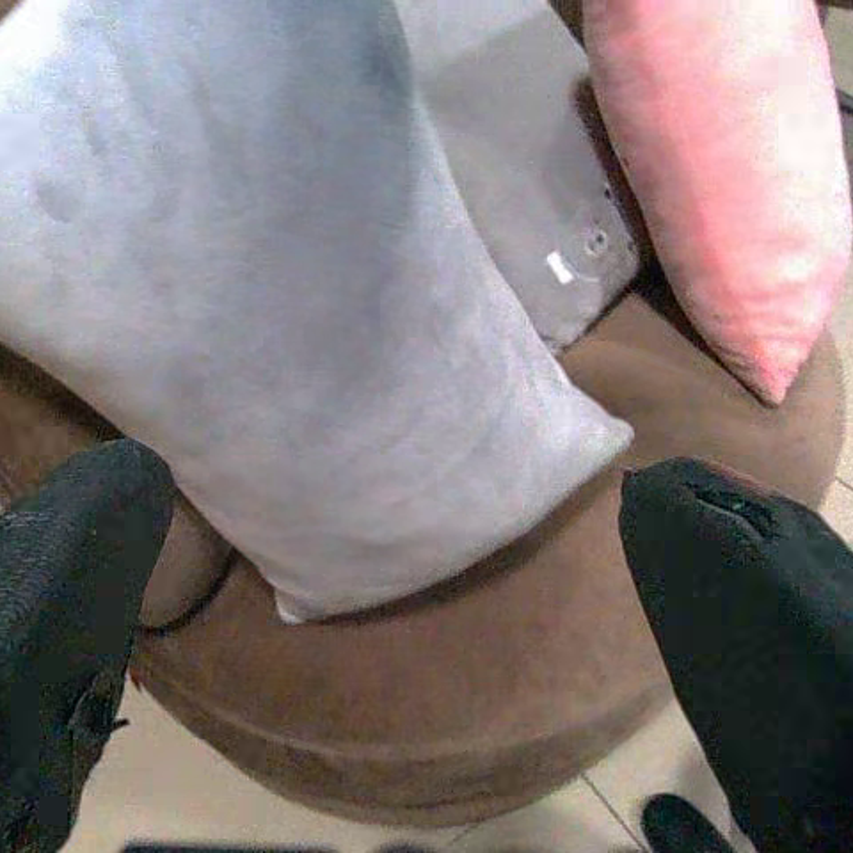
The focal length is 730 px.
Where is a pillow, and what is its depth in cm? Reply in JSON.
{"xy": [191, 203], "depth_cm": 31.8}
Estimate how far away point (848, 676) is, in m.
0.064
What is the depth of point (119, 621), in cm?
8.4
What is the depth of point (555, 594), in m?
0.537
